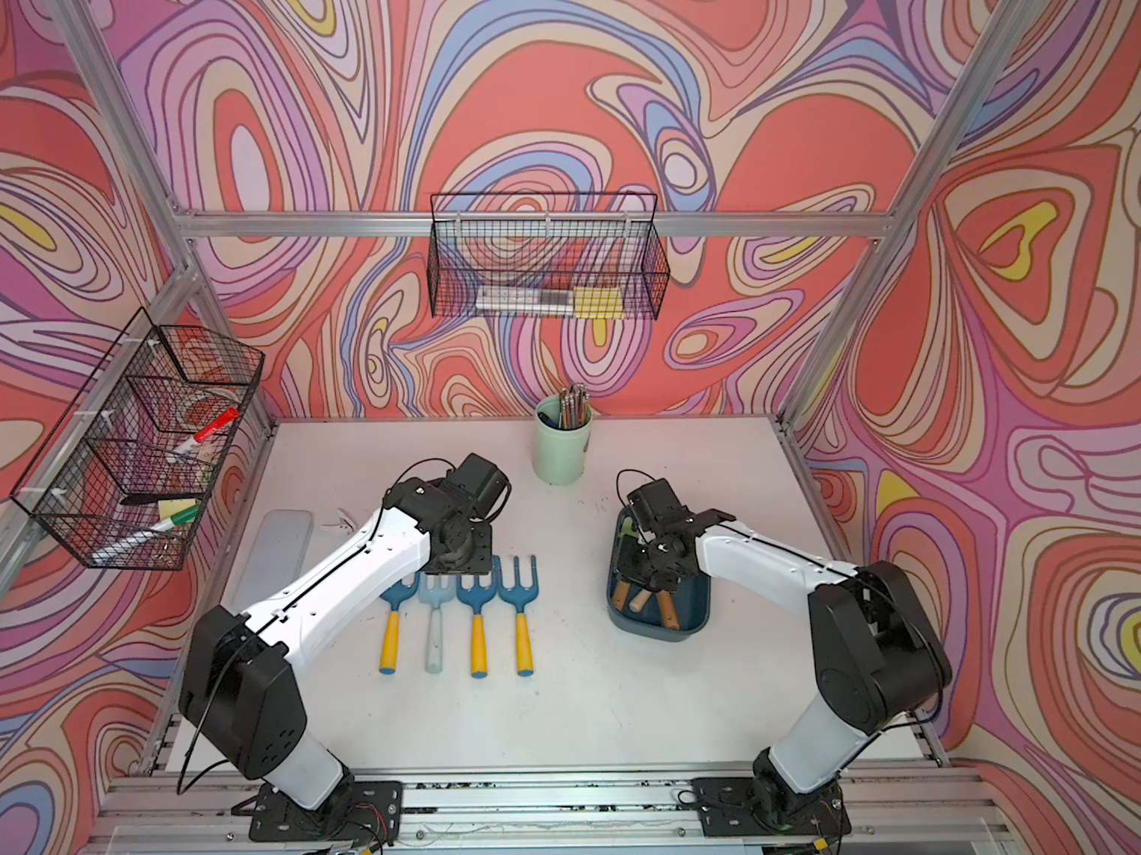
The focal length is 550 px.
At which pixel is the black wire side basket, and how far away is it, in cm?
(122, 482), 75.2 cm
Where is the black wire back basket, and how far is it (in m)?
(538, 256), 0.983 m
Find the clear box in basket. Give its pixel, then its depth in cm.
(511, 300), 83.5 cm
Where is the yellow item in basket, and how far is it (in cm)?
(608, 300), 93.6 cm
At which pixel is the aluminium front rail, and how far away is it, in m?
(610, 831), 0.743 m
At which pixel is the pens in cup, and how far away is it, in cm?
(573, 401), 101.1 cm
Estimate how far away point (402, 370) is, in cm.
117.3
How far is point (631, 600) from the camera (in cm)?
93.4
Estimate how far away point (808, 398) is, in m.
1.199
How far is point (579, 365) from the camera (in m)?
1.170
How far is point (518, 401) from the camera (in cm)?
124.2
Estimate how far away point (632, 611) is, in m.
0.932
